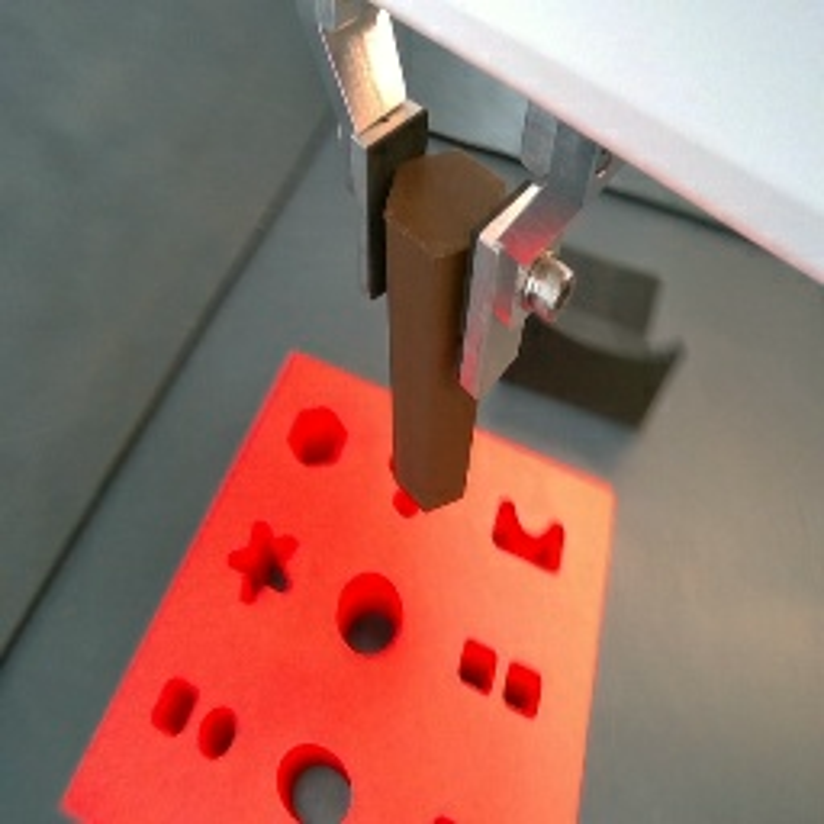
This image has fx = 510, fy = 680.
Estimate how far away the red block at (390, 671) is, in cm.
26.4
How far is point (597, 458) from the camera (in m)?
0.391
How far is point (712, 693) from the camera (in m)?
0.316
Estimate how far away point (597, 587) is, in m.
0.292
